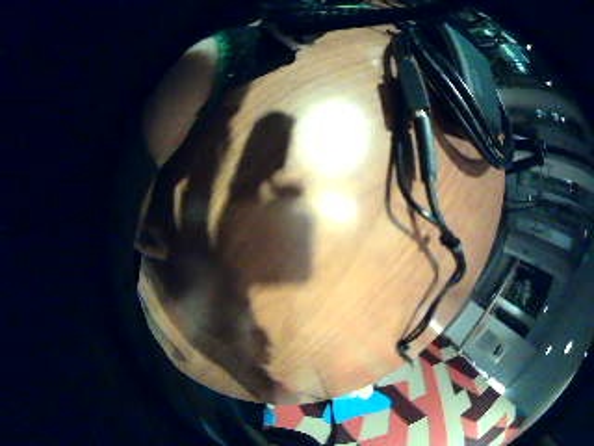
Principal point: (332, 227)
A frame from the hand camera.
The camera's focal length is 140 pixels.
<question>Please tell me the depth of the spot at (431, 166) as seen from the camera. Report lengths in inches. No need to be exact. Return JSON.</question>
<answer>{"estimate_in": 2}</answer>
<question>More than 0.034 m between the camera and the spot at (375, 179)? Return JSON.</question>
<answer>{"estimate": true}</answer>
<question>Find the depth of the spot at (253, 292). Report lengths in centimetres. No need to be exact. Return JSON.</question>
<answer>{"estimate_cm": 6}</answer>
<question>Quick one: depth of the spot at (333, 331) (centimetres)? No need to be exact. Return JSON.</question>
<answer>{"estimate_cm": 8}</answer>
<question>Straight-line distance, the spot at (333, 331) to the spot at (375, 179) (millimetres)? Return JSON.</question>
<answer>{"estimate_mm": 102}</answer>
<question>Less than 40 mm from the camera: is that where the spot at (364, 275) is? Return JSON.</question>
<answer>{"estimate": false}</answer>
